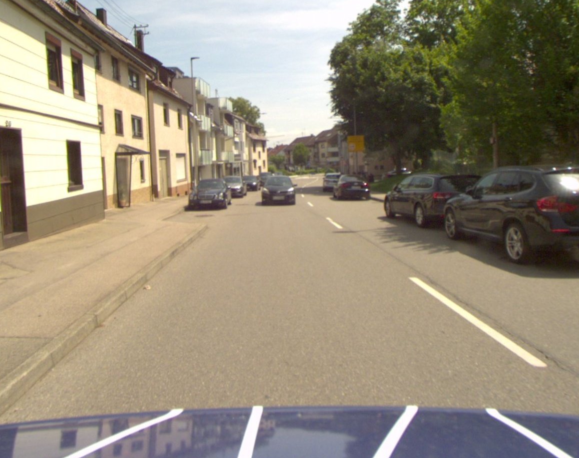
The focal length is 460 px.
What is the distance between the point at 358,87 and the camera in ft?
115

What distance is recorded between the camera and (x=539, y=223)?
22.4ft

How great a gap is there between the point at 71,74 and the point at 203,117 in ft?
75.0

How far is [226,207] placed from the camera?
20.3 metres

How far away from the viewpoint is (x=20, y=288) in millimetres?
6285

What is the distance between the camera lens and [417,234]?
12.4 m

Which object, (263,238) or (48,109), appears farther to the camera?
(263,238)

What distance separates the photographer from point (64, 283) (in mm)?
6541

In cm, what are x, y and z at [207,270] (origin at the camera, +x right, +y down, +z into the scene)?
(-149, 71, 807)

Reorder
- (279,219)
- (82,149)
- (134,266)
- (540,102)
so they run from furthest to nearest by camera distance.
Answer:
(279,219), (82,149), (540,102), (134,266)

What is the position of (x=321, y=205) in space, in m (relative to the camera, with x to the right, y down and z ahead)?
(1.55, -1.32, 23.96)

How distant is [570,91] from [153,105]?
64.4 ft

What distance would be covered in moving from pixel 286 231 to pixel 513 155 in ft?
23.2

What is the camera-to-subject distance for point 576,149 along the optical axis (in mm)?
12385

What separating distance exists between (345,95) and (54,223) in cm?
3096

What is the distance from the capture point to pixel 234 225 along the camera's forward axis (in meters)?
15.1

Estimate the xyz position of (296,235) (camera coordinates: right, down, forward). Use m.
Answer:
(0.13, 0.12, 12.64)

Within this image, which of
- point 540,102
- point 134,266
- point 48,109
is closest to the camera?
point 134,266

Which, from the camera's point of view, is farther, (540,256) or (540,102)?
(540,102)

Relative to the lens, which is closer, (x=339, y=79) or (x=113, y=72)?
(x=113, y=72)

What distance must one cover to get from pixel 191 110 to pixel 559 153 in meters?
25.7

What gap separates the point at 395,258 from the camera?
905 centimetres

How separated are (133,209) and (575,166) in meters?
16.0
